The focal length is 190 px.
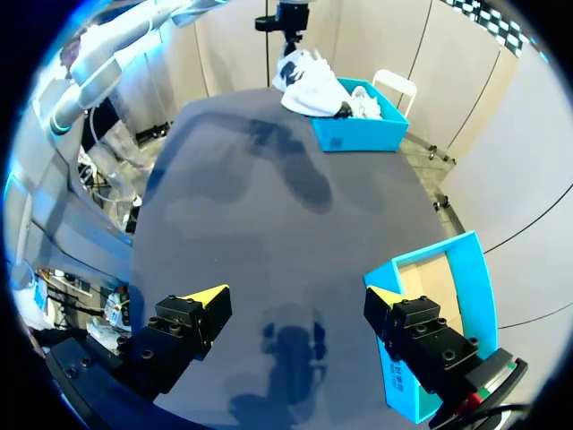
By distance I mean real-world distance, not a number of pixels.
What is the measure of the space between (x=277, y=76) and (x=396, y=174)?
19.01 inches

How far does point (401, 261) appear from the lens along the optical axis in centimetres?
30.9

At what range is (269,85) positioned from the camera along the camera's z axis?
146.2cm

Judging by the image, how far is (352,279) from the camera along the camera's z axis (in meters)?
0.41

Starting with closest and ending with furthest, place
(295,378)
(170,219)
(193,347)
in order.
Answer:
(193,347) → (295,378) → (170,219)

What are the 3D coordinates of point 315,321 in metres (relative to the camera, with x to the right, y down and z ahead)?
(0.037, 0.218, 0.367)

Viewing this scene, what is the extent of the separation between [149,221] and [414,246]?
785 millimetres

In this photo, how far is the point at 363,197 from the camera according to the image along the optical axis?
51.8cm

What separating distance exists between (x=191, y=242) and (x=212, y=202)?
12.6 cm

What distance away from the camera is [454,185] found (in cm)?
126.0

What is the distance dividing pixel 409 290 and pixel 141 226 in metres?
0.80

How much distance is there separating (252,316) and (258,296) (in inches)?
1.93

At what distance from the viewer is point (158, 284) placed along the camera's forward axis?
0.37 m

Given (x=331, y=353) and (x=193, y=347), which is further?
(x=331, y=353)

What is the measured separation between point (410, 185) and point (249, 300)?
0.60 meters

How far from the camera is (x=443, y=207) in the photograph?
4.853 feet

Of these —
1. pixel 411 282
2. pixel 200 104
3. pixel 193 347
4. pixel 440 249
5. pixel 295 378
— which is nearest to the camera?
pixel 193 347

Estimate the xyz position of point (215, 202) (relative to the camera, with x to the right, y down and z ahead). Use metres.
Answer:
(-0.232, -0.052, 0.489)

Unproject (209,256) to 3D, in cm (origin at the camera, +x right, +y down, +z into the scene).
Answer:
(-21.9, 8.8, 41.9)

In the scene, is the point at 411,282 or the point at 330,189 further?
the point at 330,189

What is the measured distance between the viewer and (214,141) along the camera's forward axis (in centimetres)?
60.9

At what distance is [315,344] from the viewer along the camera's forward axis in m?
0.34

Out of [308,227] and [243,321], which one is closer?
[243,321]
